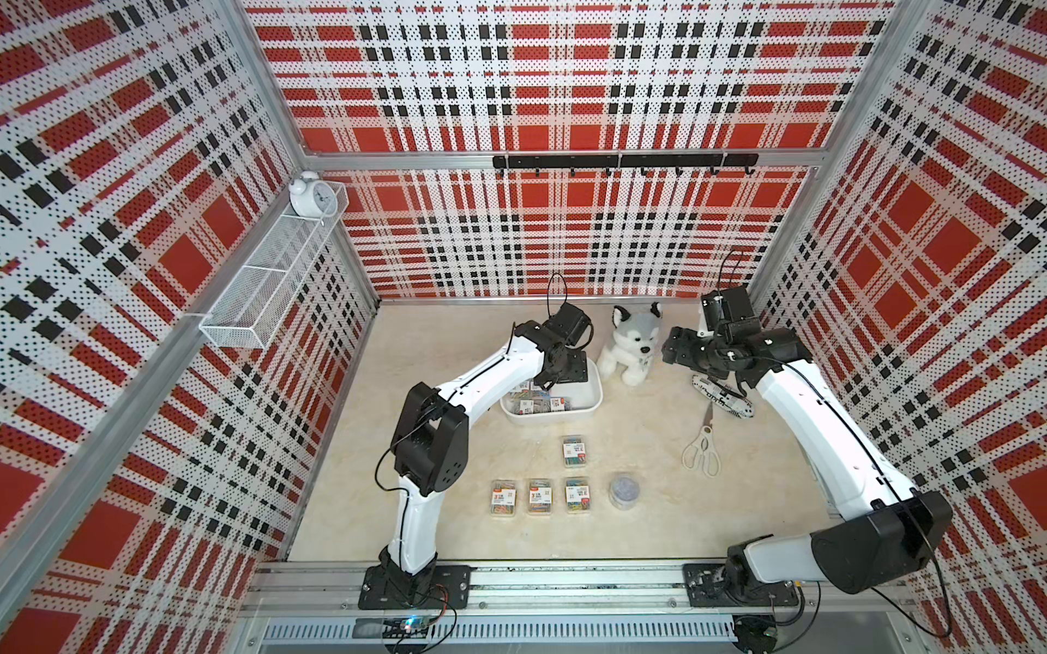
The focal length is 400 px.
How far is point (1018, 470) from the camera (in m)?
0.569
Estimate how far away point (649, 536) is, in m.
0.820
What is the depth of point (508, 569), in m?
0.781
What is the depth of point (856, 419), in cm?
86.5
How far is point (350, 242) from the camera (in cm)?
110.0
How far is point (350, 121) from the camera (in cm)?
86.4
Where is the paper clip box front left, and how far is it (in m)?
(540, 490), 0.846 m
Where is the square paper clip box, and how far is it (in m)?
(577, 491), 0.844 m
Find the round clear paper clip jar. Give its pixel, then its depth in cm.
(623, 491), 84.2 cm
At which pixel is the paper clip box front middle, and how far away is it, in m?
(505, 491), 0.847 m
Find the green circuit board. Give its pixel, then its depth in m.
(417, 625), 0.702 m
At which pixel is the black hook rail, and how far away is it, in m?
(643, 162), 0.912 m
